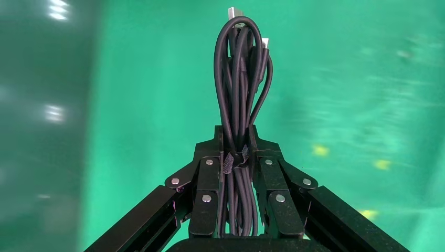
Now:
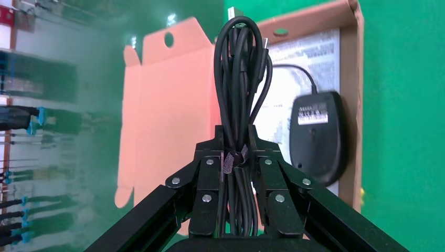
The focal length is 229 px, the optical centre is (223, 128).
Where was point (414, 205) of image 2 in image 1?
out of view
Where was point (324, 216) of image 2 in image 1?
on the gripper
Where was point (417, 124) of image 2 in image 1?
out of view
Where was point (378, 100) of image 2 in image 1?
out of view
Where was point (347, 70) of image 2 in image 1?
out of view
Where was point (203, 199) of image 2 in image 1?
on the gripper
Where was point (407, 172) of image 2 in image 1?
out of view
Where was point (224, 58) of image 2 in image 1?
moved
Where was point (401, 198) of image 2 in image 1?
out of view
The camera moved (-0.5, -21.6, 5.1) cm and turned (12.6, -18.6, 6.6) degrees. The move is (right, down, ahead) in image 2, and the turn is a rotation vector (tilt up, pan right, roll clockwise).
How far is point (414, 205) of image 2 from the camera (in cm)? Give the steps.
In image 1: out of view, so can't triangulate
Estimated depth: about 20.3 cm
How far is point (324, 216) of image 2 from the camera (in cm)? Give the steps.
In image 1: it moves with the camera, so can't triangulate
Estimated depth: about 9.4 cm
